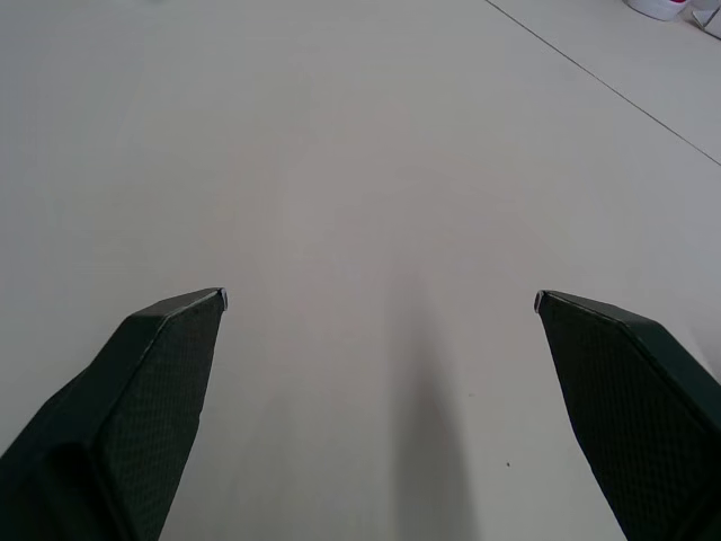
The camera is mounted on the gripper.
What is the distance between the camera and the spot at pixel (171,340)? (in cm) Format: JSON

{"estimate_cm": 7}

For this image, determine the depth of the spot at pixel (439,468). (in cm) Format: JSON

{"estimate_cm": 12}

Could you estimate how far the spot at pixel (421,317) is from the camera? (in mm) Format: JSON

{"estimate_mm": 151}

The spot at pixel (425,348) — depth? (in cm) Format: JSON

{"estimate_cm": 14}

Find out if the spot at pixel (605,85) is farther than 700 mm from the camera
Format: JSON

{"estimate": false}

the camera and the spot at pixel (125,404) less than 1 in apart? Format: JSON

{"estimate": false}

